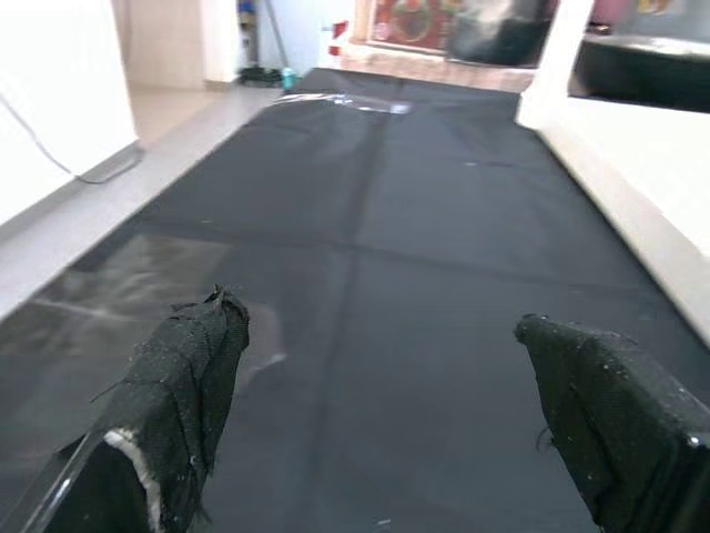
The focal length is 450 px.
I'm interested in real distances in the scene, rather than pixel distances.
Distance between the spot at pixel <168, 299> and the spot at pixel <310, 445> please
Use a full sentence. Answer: The distance of the spot at pixel <168, 299> from the spot at pixel <310, 445> is about 11 centimeters.
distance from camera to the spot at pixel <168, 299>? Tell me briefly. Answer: The spot at pixel <168, 299> sits 24 centimeters from the camera.
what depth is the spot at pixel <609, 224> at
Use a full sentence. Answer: The spot at pixel <609, 224> appears at a camera distance of 36 centimeters.
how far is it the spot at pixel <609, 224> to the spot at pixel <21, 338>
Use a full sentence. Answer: The distance from the spot at pixel <609, 224> to the spot at pixel <21, 338> is 39 centimeters.
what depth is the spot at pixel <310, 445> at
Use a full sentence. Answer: The distance from the camera to the spot at pixel <310, 445> is 18 centimeters.
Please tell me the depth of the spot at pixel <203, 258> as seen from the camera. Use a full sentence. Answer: Looking through the camera, the spot at pixel <203, 258> is about 27 centimeters away.
